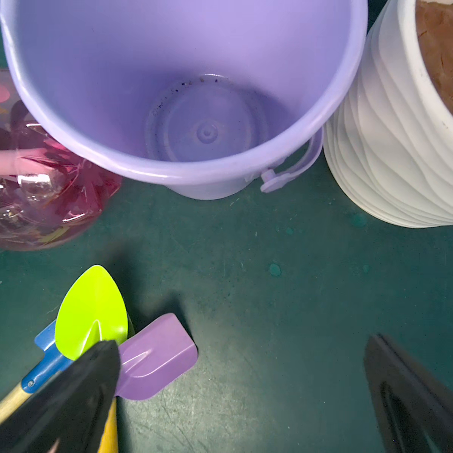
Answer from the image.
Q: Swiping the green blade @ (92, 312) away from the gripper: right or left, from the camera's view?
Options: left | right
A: left
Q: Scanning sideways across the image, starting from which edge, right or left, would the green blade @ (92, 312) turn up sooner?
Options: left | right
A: left
